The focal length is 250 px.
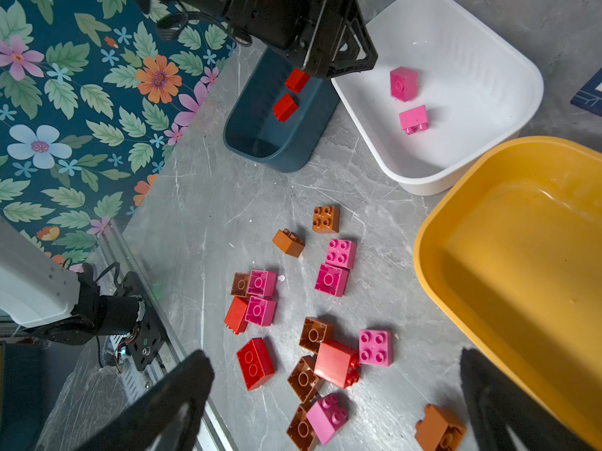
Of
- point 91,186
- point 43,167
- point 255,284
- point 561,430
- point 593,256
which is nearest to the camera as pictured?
point 561,430

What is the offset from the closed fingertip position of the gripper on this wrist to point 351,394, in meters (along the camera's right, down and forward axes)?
(0.043, 0.127, 0.188)

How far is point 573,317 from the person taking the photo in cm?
19.7

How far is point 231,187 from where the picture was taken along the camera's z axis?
1.660ft

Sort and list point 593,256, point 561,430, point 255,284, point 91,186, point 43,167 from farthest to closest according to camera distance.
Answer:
1. point 91,186
2. point 43,167
3. point 255,284
4. point 593,256
5. point 561,430

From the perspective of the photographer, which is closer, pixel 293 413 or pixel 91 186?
pixel 293 413

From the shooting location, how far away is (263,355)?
0.343 metres

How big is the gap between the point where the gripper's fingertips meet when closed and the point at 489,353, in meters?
0.159

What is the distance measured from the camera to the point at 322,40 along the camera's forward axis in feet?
0.633

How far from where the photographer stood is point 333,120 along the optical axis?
41.4cm

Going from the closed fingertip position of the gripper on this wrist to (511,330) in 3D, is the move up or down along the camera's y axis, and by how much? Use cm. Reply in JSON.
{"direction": "down", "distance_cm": 4.2}

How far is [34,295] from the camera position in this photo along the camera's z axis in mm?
360

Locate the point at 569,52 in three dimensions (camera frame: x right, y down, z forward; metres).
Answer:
(0.304, -0.183, 0.252)

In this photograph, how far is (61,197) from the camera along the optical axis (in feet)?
2.114

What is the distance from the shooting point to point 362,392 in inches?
10.90

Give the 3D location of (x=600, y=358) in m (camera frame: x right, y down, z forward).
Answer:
(0.242, 0.101, 0.182)

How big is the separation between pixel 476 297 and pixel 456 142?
6.73 inches

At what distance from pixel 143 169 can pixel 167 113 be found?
0.153m

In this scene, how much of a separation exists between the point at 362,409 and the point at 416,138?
310mm

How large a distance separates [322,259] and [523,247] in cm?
22.4

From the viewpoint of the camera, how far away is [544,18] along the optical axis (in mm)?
277

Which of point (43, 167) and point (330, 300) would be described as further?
point (43, 167)

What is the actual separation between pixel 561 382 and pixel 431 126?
276 millimetres

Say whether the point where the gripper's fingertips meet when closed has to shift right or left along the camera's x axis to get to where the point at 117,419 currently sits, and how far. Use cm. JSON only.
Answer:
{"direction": "left", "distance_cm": 5.8}

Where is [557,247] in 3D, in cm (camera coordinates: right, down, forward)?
(23.9, 2.0, 21.4)

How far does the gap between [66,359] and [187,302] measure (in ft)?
1.291
